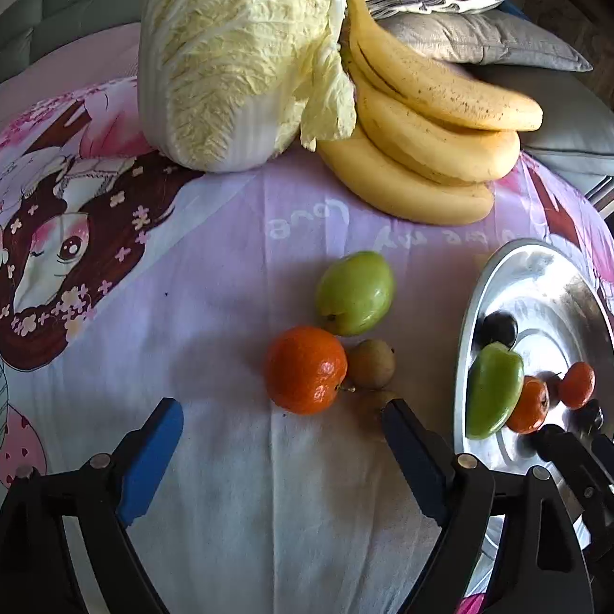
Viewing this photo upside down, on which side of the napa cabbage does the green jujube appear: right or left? Left
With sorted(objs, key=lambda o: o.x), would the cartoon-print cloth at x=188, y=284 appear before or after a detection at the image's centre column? Before
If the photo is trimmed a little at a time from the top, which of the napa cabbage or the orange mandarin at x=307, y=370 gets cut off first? The napa cabbage
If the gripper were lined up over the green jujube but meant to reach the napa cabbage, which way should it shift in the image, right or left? Left
